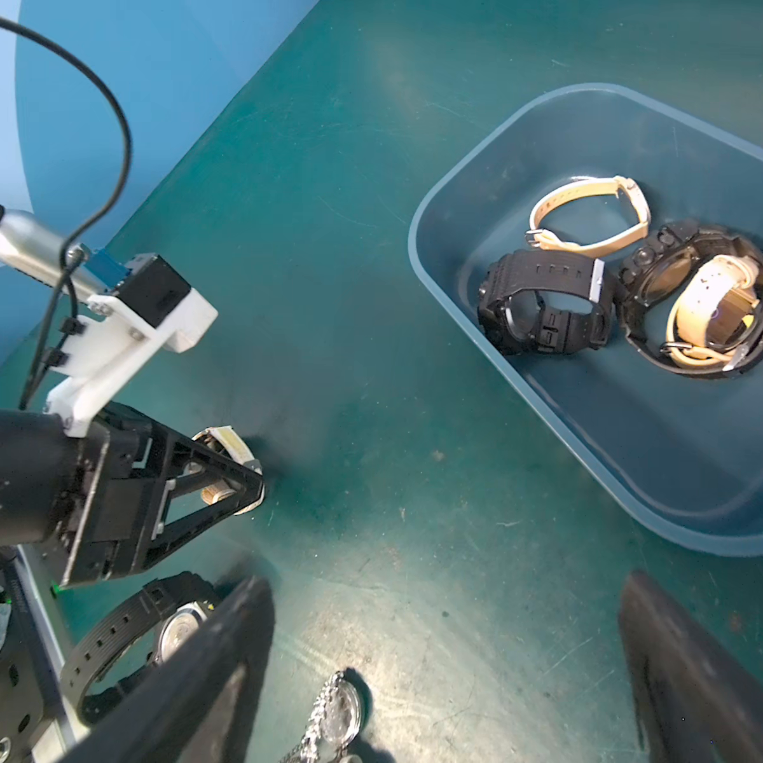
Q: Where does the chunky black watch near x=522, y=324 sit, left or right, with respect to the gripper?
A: right
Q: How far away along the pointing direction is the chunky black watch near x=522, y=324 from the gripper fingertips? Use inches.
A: 7.4
